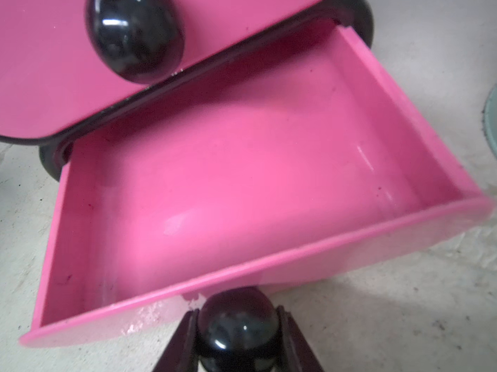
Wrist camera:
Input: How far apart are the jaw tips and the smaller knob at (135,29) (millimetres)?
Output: 105 millimetres
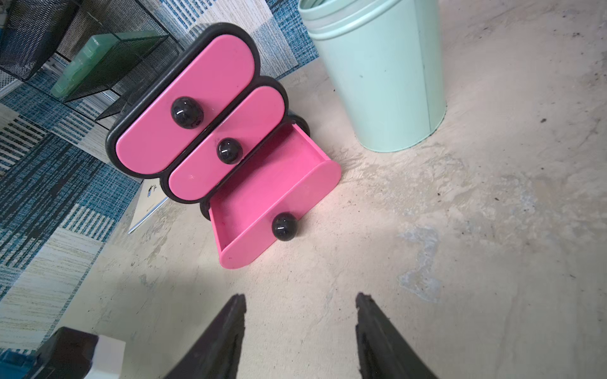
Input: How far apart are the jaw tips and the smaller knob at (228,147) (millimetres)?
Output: 204 millimetres
